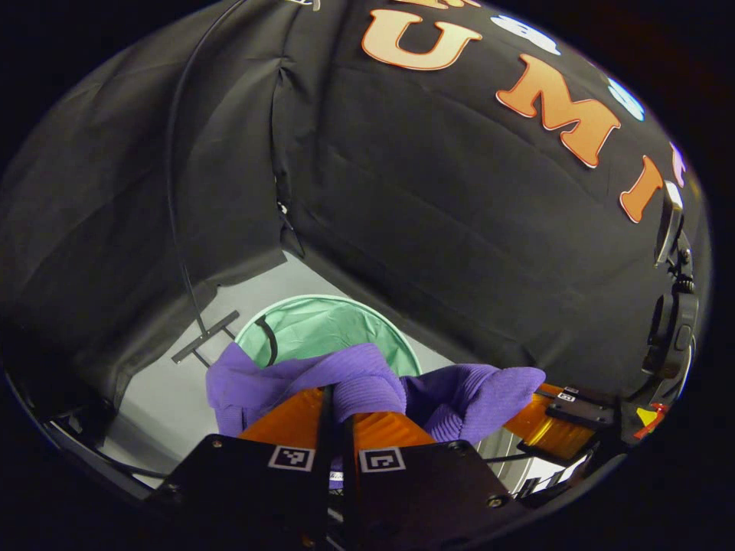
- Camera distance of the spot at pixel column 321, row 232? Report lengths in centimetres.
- The camera is separated from the spot at pixel column 321, row 232 by 97.4 cm.
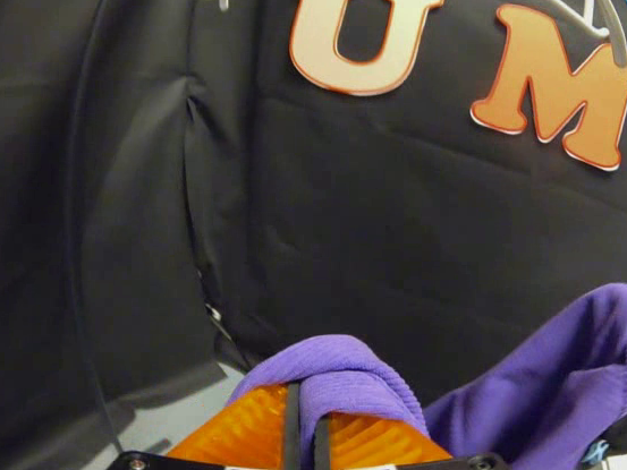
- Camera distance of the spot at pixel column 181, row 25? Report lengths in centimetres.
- The camera is separated from the spot at pixel column 181, row 25 by 69.6 cm.
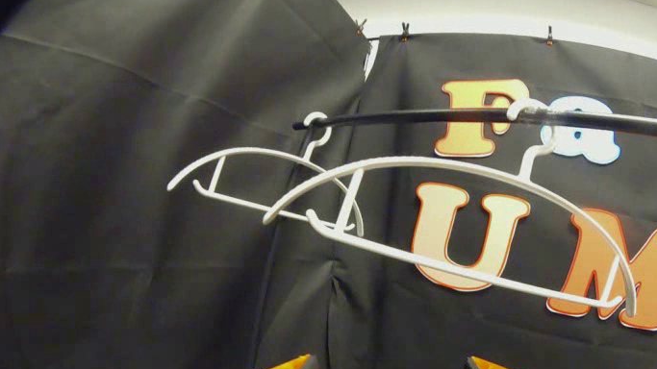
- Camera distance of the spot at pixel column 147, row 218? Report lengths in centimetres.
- The camera is separated from the spot at pixel column 147, row 218 by 50.7 cm.
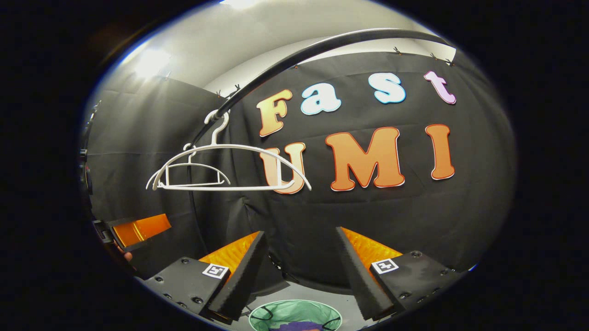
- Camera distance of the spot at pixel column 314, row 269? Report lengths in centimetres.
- The camera is separated from the spot at pixel column 314, row 269 by 86.4 cm.
